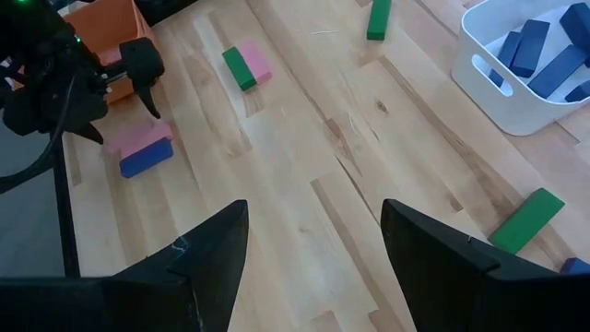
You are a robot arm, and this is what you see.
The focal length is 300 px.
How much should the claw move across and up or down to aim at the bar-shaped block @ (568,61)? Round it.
30cm to the right / 5cm up.
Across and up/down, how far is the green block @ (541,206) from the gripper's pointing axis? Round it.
23cm to the right / 9cm down.
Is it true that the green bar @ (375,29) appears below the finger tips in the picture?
No.
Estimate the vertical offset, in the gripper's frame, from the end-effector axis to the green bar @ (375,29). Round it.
9cm up.
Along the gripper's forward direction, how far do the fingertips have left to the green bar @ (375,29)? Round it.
36cm.
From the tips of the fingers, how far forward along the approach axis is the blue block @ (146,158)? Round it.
30cm.
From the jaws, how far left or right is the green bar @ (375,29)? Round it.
10cm to the right.
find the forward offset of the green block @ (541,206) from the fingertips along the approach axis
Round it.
16cm.
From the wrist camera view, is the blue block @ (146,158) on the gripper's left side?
Yes.
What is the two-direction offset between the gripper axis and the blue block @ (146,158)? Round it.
22cm to the left / 8cm down.
